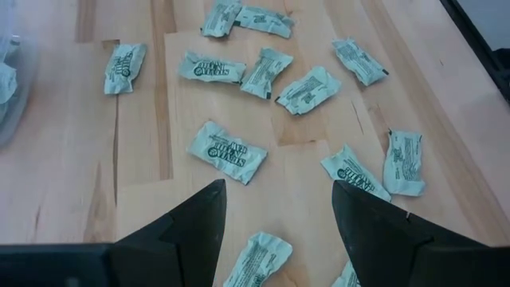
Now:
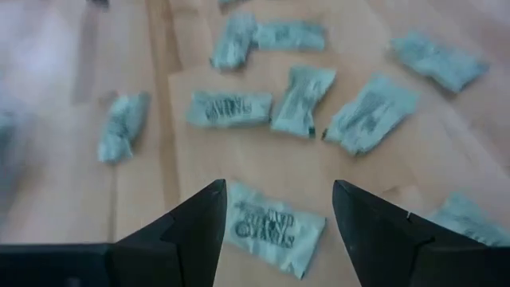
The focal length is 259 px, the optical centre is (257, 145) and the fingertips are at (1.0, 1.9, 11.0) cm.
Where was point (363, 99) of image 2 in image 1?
[307, 80]
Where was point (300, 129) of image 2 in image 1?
[261, 93]
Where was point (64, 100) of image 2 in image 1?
[70, 37]
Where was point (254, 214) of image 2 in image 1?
[222, 144]
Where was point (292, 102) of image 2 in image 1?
[259, 73]
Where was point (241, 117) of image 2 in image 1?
[220, 77]
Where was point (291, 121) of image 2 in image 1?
[255, 86]
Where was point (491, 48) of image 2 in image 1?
[395, 61]
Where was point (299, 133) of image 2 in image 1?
[259, 95]
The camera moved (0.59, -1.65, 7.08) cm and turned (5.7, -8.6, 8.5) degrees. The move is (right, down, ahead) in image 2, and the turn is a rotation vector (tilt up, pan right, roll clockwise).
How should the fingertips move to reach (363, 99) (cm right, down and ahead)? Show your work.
Match in image 1: (307, 80)
Lens distortion: small
Without the rotation = (307, 80) rotated by (-5.7, 8.6, -8.5) degrees = (339, 95)
Parallax in x = 339 - 363 = -24 px
Pixels from centre = 339 - 257 = 82 px
Depth = (focal length · move right - pixels from centre · move ahead) / parallax = (259 · 0.59 - 82 · 7.08) / (-24) = (152.81 - 580.56) / (-24) = -427.75 / (-24) = 17.8 cm
Right of the camera = (x - centre x) · depth / focal length = (363 - 257) · 17.8 / 259 = 7.3 cm
Down from the camera = (y - centre y) · depth / focal length = (99 - 145) · 17.8 / 259 = -3.2 cm
From the fingertips = (right, down, depth) - fingertips = (7.3, -3.2, 17.8) - (1.0, 1.9, 11.0) = (6.3, -5.1, 6.8) cm
Would closing now pinch that exact spot? no
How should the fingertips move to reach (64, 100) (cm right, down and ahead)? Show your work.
Match in image 1: (70, 37)
Lens distortion: small
Without the rotation = (70, 37) rotated by (-5.7, 8.6, -8.5) degrees = (118, 97)
Parallax in x = 118 - 64 = 54 px
Pixels from centre = 118 - 257 = -139 px
Depth = (focal length · move right - pixels from centre · move ahead) / parallax = (259 · 0.59 - (-139) · 7.08) / 54 = (152.81 - (-984.12)) / 54 = 1136.93 / 54 = 21.1 cm
Right of the camera ≈ -15.9 cm
Down from the camera ≈ -3.7 cm
From the fingertips = (right, down, depth) - fingertips = (-15.9, -3.7, 21.1) - (1.0, 1.9, 11.0) = (-16.9, -5.6, 10.1) cm
Would closing now pinch that exact spot? no
